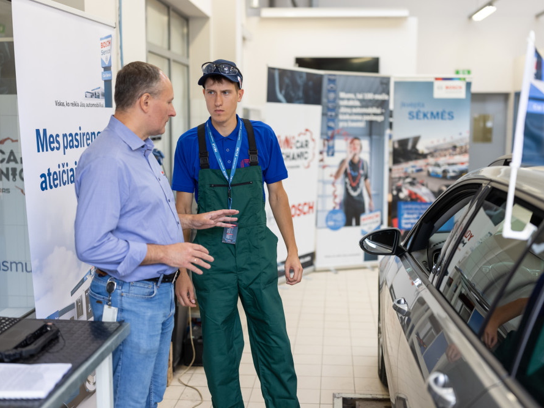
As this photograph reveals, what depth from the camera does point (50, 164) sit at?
2224 millimetres

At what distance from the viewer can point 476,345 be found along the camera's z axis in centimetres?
131

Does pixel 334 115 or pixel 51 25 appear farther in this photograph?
pixel 334 115

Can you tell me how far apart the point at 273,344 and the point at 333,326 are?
2.01m

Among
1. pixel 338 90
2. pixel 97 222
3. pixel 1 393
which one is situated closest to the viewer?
pixel 1 393

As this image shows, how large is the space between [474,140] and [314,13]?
4.92 m

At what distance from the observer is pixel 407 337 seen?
1.78m

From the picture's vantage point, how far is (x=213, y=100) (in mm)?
2425

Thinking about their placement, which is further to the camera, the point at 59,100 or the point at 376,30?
the point at 376,30

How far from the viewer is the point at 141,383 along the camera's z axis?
6.30ft

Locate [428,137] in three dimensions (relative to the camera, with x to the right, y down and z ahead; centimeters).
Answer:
(187, -80, 649)

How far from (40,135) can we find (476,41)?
10.6 meters

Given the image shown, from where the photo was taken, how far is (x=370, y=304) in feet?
16.5

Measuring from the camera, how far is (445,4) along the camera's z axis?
10938 mm

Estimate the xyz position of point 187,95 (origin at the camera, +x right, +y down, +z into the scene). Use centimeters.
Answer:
(-96, -124, 622)

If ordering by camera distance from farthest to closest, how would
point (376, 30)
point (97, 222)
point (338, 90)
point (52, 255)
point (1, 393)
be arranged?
point (376, 30) > point (338, 90) > point (52, 255) > point (97, 222) > point (1, 393)

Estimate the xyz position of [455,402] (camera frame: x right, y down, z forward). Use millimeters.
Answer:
(395, 428, 1167)

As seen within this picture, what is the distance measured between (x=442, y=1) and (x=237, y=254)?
10235mm

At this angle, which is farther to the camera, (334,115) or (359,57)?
(359,57)

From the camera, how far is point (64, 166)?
7.63 ft

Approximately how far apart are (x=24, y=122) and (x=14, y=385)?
3.75 feet

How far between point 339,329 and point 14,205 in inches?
108

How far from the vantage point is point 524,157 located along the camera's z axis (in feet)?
4.22
